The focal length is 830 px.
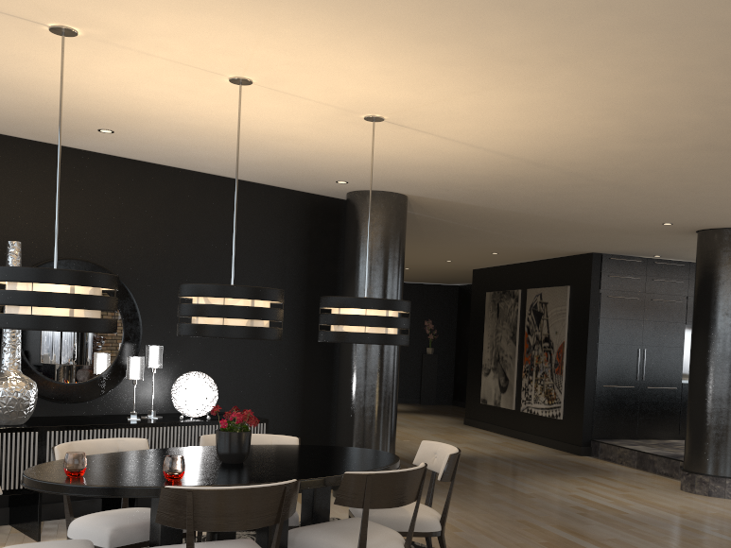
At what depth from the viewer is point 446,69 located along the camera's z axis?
4062 mm

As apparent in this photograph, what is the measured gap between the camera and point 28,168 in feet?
20.1

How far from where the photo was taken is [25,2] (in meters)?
3.56

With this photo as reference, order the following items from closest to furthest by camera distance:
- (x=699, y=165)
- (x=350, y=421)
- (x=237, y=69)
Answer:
(x=237, y=69) → (x=699, y=165) → (x=350, y=421)

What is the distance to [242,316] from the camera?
409cm

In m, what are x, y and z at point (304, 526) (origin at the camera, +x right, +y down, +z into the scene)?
(-0.32, 1.33, 4.30)

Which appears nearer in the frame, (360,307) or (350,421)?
(360,307)

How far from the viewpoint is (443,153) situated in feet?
19.1

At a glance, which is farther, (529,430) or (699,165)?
(529,430)

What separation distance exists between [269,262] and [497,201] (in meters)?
2.12

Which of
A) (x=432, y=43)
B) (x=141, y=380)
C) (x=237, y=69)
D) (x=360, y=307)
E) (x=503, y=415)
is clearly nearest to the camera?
(x=432, y=43)

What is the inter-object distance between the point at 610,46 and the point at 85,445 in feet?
11.1

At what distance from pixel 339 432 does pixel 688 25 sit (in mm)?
4904

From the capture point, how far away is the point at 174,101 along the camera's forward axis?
492cm

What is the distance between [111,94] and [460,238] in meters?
6.18

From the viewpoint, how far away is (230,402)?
7081 mm

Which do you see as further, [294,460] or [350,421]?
[350,421]

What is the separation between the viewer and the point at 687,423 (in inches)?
335

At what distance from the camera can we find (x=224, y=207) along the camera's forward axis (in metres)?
7.12

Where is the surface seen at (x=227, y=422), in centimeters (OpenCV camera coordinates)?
(-72, 78, 433)

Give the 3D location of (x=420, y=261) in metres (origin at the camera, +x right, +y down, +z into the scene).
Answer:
(0.90, -0.20, 13.70)

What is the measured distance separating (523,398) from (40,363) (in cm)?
807

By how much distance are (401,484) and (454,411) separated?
13290 millimetres
